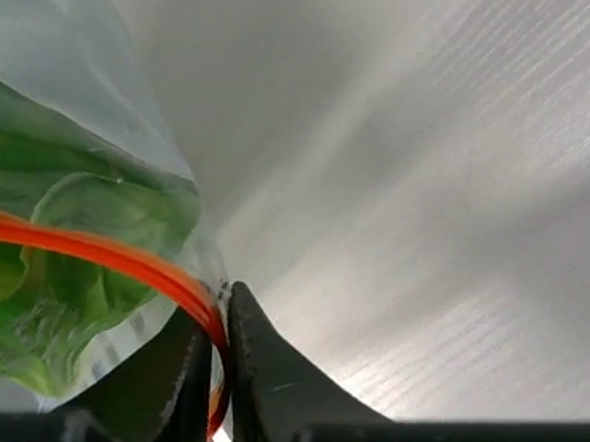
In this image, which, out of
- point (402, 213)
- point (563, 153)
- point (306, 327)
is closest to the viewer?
point (563, 153)

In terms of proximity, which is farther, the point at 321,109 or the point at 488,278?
the point at 321,109

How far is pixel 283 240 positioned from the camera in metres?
0.23

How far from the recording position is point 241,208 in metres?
0.24

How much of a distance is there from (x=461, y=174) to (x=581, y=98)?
0.04 m

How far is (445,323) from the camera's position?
7.57 inches

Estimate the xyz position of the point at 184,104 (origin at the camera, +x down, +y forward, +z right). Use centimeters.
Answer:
(-4.9, 24.8, -4.5)

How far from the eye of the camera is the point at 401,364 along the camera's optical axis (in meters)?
0.20

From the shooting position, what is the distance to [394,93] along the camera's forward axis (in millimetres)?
192

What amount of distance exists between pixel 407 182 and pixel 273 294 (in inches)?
2.72

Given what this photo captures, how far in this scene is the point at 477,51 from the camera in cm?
17.4

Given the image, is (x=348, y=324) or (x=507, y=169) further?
(x=348, y=324)

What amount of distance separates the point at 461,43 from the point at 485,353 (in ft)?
0.29

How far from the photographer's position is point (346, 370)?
21.7 centimetres

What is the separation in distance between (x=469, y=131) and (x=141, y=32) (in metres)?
0.15

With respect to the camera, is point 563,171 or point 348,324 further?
point 348,324

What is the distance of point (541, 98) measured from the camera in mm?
165

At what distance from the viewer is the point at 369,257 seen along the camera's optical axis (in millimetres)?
206

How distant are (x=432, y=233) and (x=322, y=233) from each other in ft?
0.13

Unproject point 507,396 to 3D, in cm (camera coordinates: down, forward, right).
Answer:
(5.0, 18.3, 6.1)

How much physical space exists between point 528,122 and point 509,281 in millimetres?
44

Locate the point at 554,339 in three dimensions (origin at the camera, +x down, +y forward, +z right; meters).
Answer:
(0.031, 0.173, 0.070)

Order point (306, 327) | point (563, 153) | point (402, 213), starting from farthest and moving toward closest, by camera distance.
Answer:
point (306, 327) → point (402, 213) → point (563, 153)
